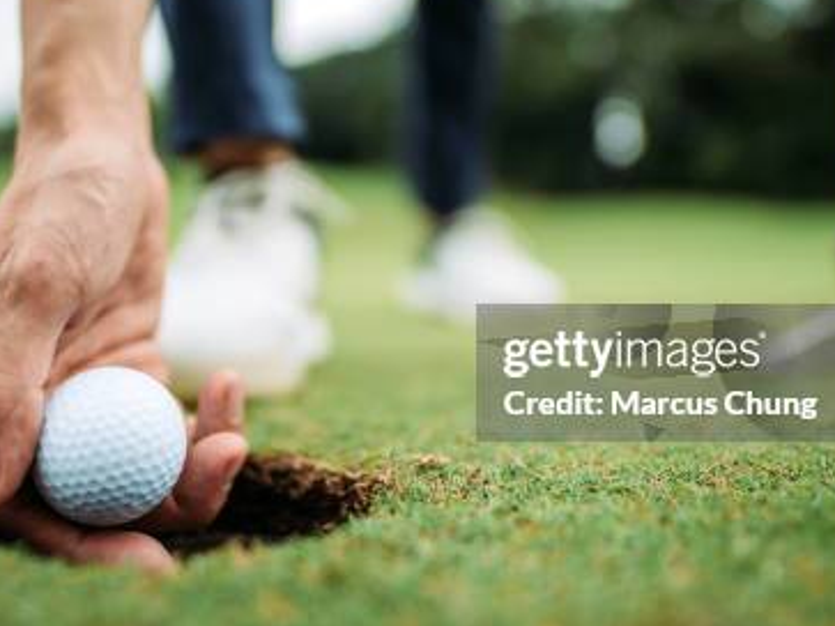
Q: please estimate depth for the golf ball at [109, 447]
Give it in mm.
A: 284 millimetres
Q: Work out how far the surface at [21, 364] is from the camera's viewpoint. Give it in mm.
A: 273 millimetres
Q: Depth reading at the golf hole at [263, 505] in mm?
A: 331 millimetres
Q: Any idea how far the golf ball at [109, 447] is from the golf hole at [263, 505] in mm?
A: 63 millimetres
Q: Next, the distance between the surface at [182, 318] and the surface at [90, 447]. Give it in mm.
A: 153 millimetres
